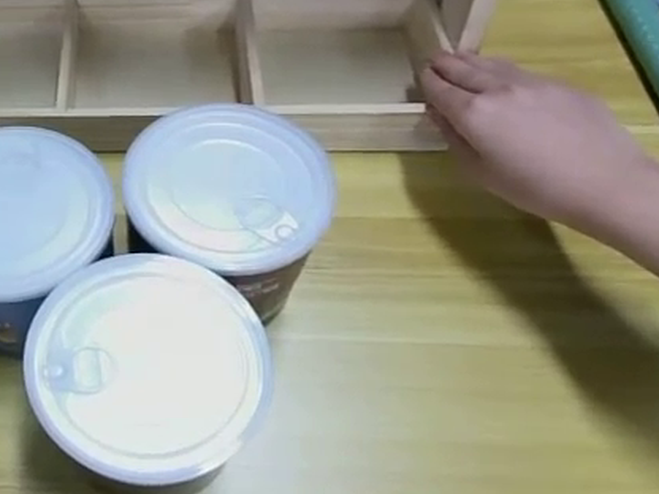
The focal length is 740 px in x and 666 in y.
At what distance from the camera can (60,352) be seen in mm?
317

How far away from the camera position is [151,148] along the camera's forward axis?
36.6cm

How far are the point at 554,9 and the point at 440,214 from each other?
0.236 m

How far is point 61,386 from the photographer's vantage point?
1.028ft

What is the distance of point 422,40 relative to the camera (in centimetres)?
57.4

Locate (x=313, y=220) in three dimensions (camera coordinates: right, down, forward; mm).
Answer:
(-7, -14, 375)

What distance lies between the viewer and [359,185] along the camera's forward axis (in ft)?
1.760

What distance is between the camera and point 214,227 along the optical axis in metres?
0.365

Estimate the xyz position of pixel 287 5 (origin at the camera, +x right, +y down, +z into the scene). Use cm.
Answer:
(-2.6, -20.3, 57.0)

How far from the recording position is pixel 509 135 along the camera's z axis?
440 mm

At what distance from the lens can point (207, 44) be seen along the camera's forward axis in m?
0.564

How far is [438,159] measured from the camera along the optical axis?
1.815 feet

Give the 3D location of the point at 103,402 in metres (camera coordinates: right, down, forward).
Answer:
(-0.092, 0.074, 0.315)
